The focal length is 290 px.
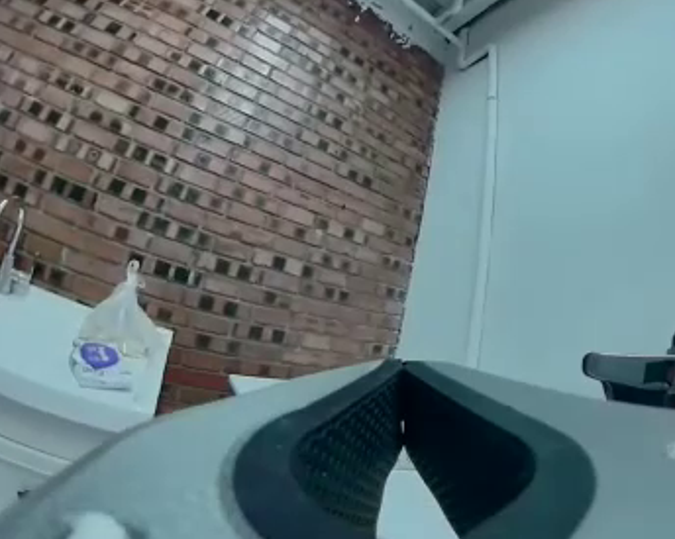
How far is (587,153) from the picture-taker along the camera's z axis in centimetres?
64.5

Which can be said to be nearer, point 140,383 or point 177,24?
point 140,383

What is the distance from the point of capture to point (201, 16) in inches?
33.21

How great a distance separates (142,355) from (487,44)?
1922 millimetres

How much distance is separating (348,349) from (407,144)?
0.95m

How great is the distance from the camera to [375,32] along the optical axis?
1193 millimetres

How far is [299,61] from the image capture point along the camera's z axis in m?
1.03

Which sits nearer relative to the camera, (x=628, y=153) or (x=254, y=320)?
(x=628, y=153)

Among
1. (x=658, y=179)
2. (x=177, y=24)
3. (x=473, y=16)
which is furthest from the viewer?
(x=473, y=16)

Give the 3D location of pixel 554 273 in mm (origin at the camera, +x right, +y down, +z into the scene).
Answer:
(607, 32, 704)

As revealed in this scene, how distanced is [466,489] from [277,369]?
1.03m

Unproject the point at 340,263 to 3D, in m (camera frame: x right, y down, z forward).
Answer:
(0.010, -0.021, 1.132)

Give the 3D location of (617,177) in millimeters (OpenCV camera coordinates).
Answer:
(755, -227, 559)

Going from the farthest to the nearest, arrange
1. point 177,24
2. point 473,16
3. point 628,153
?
point 473,16, point 177,24, point 628,153

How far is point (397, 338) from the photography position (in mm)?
1251

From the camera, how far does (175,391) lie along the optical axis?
88.7 centimetres

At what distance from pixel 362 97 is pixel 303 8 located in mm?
495

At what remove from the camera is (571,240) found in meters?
0.67

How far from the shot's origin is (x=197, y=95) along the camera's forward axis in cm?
87.8

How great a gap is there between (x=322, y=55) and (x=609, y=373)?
1.38 meters

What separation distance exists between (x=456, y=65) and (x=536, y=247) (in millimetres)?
1239

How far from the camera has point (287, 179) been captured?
3.397ft

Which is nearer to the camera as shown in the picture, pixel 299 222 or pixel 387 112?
pixel 299 222
